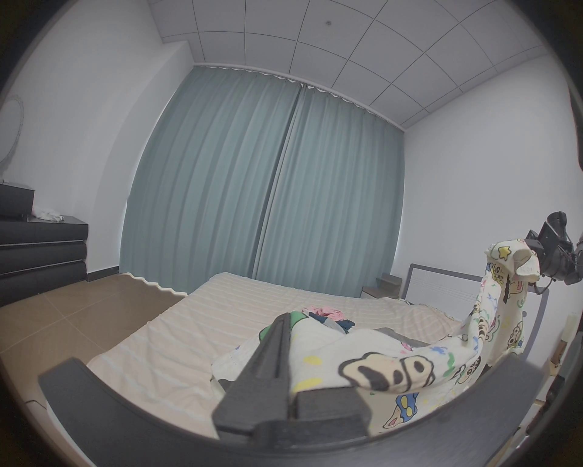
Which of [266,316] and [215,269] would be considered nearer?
[266,316]

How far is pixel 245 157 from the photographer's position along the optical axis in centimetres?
152.1

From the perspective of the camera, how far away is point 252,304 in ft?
2.87

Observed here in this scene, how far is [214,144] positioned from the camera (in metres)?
1.46

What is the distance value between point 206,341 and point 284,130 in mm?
1933

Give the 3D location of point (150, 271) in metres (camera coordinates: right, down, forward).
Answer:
(-1.572, 0.430, 1.369)

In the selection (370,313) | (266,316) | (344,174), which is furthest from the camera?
(344,174)

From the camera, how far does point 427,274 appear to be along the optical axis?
49.74 inches

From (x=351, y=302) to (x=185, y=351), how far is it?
125.8cm

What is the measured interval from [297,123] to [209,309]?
6.407ft

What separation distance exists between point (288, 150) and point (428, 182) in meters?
1.70

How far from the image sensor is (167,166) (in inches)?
53.54

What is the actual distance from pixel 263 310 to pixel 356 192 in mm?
1590

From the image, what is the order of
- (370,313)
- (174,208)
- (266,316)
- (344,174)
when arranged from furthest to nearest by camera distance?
(344,174) > (174,208) > (370,313) > (266,316)

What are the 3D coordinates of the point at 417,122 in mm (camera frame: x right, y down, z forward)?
(1871, -1627, 1617)

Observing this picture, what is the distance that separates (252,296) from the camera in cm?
99.0

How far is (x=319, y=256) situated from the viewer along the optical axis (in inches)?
65.62

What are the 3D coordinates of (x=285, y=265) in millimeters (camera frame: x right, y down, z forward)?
(-50, 337, 1605)

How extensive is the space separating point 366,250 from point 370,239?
0.14 m

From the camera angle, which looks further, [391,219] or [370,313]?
[391,219]

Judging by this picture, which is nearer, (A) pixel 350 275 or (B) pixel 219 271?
(B) pixel 219 271

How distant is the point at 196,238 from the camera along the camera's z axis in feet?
4.77

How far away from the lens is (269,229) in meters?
1.56
